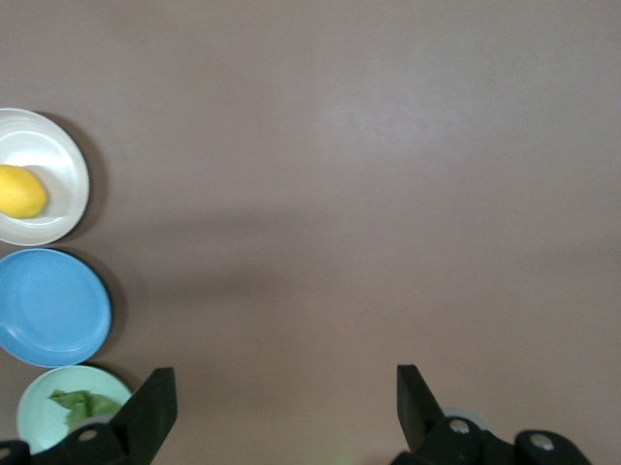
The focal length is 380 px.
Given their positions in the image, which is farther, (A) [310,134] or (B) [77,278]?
(B) [77,278]

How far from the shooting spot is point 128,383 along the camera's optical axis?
622 mm

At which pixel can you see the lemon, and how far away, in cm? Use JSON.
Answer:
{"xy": [20, 190], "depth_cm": 51.7}

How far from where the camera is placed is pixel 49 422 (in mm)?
616

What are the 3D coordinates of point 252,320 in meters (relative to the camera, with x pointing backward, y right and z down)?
(-0.601, -0.096, 0.138)

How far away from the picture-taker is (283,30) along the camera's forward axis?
52.2 centimetres

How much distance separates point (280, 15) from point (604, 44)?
1.482 feet

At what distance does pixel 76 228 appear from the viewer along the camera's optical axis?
0.578 m

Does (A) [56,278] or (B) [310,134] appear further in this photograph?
(A) [56,278]

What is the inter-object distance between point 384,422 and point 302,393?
150 mm

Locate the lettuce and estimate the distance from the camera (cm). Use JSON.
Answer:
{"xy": [83, 405], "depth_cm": 61.0}

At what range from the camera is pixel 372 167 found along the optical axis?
55.6cm

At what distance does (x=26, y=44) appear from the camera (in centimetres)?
52.9

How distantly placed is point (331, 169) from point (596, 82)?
15.56 inches

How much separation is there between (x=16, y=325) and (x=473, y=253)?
73.0 cm

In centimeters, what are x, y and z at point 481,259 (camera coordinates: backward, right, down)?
(-58.0, 26.2, 3.9)

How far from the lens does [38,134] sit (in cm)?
54.2

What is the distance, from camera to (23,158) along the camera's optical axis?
0.550 m
